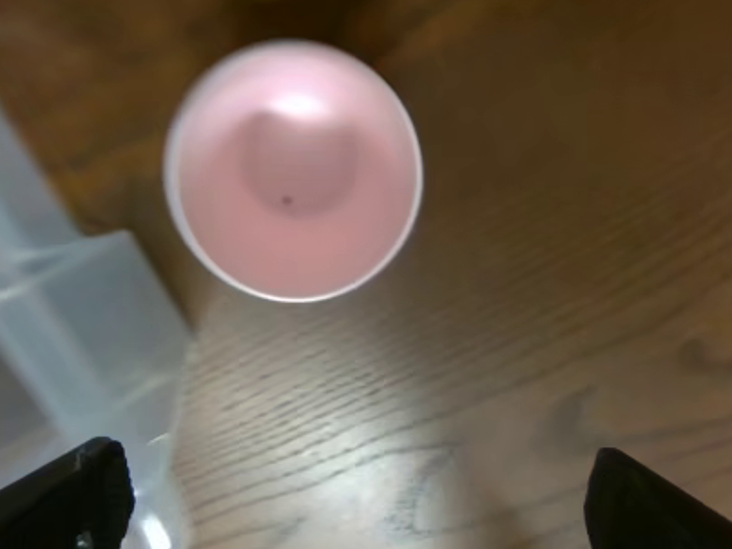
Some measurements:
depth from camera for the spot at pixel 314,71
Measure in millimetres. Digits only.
173
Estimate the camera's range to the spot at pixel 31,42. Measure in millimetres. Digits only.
235
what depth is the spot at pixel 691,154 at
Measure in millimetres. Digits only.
271
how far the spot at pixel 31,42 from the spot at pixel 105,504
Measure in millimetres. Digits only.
219
